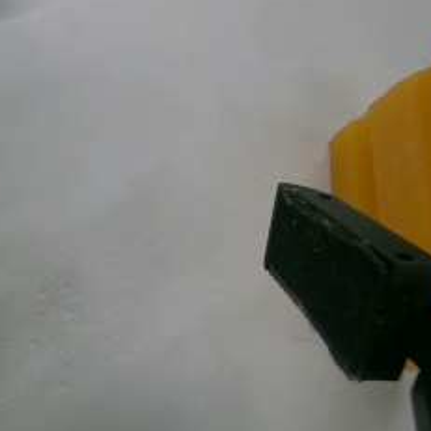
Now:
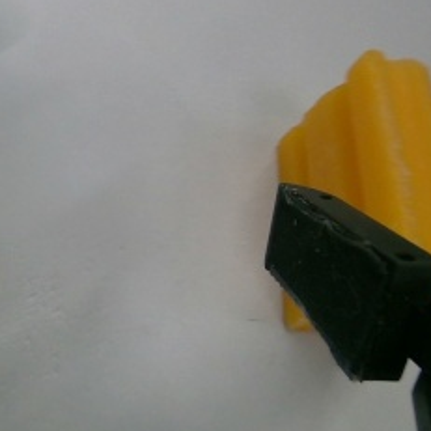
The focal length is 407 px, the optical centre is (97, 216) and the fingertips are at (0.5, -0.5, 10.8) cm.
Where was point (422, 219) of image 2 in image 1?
out of view
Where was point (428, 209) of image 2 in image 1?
out of view
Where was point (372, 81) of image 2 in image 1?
out of view
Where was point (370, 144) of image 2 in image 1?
out of view
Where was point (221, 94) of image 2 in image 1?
[268, 80]
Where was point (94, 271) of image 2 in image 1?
[115, 269]
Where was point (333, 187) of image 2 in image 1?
[413, 188]
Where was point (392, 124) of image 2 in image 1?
out of view
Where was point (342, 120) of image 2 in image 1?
[427, 109]
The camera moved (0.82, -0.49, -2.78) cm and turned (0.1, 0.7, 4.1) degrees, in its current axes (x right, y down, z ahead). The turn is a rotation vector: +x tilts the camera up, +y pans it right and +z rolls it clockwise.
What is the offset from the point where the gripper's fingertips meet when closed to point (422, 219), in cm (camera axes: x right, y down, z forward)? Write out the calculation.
Match in image 1: out of view, so can't triangulate
Estimated depth: about 13.6 cm
Right of the camera = (x - centre x) * depth / focal length = (422 - 97) * 13.6 / 407 = 10.9 cm
Down from the camera = (y - centre y) * depth / focal length = (219 - 216) * 13.6 / 407 = 0.1 cm
Offset = (right, down, depth) - fingertips = (10.9, 0.1, 13.6) - (0.5, -0.5, 10.8) = (10.4, 0.6, 2.8) cm
If I closed now, would that point be between the fingertips? no
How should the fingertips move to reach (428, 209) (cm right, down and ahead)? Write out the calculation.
Match in image 1: out of view, so can't triangulate
Estimated depth: about 13.7 cm
Right of the camera: about 11.3 cm
Down from the camera: about -0.2 cm
Offset = (right, down, depth) - fingertips = (11.3, -0.2, 13.7) - (0.5, -0.5, 10.8) = (10.8, 0.3, 2.9) cm
If I closed now, would that point be between the fingertips? no
